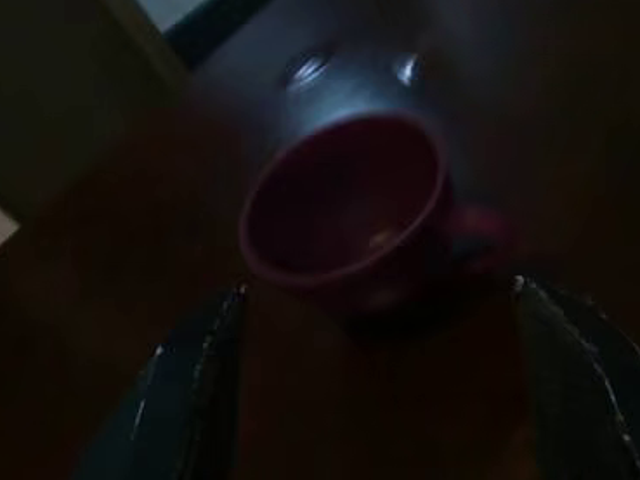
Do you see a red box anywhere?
No

